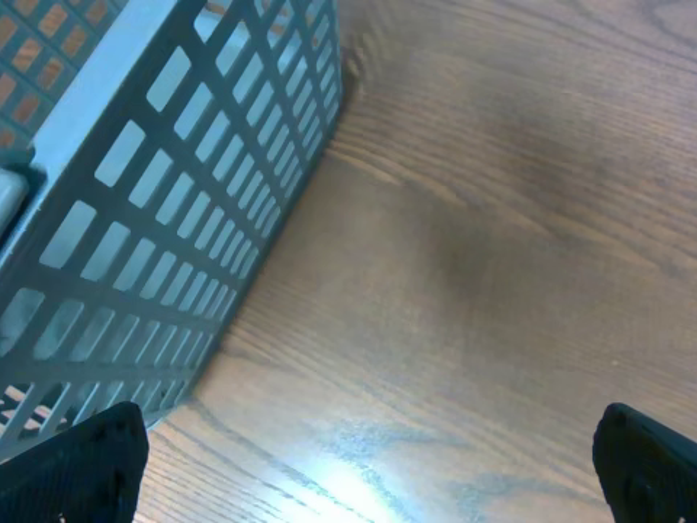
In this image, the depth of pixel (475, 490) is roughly 34.4 cm.
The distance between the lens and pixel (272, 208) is 35.6 cm.
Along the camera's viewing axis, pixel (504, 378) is 36.1 cm out.
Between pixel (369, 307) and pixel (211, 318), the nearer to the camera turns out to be pixel (211, 318).
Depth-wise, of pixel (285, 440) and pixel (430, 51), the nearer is pixel (285, 440).
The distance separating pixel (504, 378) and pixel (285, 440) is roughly 17.9 cm.
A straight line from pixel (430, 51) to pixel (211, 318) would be 32.1 cm long.
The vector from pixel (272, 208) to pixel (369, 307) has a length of 11.3 cm.
